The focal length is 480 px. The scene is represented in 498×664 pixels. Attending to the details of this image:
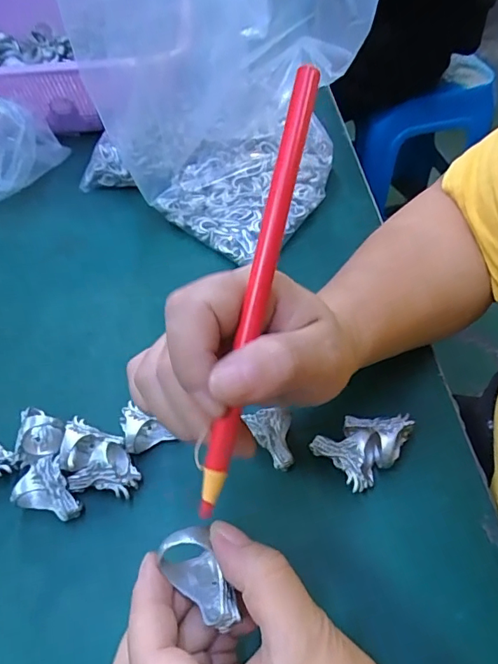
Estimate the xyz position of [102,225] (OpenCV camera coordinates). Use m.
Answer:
(-0.130, -0.095, 0.434)

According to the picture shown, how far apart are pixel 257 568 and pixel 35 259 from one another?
340 millimetres

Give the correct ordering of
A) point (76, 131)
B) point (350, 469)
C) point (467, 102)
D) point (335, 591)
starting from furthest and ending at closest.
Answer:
point (467, 102), point (76, 131), point (350, 469), point (335, 591)

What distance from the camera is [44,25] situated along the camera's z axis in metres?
0.58

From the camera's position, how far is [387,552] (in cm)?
25.4

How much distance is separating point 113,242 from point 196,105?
14.7 cm

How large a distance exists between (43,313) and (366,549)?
28.7cm

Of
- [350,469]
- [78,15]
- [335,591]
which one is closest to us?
[335,591]

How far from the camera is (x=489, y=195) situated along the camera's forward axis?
11.01 inches

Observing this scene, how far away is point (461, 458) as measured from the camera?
0.934 feet

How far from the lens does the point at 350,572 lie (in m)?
0.25

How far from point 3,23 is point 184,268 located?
16.41 inches

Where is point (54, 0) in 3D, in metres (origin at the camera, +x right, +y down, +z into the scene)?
(-0.218, -0.370, 0.557)

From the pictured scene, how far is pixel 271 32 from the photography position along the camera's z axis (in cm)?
33.8

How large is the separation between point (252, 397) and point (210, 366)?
0.059 feet

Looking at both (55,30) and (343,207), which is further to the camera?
(55,30)

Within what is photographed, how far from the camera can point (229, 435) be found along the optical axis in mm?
177

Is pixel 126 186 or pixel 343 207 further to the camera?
pixel 126 186

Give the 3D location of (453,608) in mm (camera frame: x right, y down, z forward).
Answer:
(104, 142, 235)

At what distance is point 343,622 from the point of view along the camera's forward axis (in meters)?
0.23

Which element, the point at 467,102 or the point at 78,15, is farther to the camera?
the point at 467,102

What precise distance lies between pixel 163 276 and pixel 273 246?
0.22 m

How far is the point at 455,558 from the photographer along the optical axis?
0.821 ft
